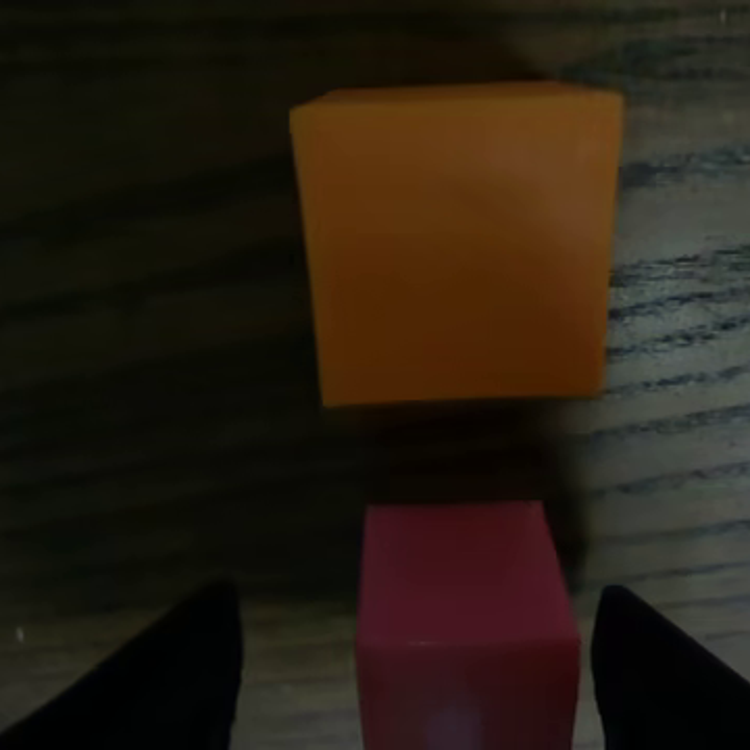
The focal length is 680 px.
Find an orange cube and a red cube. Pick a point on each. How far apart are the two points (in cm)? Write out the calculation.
Orange cube: at (455, 238), depth ≈ 5.6 cm
Red cube: at (465, 621), depth ≈ 7.9 cm
Difference in the image plane ≈ 4.0 cm
Depth difference = 7.9 - 5.6 = 2.3 cm
Total distance = √(difference in the image plane² + depth difference²) = √(4.0² + 2.3²) = 4.6 cm
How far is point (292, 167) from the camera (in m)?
0.079
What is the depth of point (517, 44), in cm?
7.4
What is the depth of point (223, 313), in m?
0.086
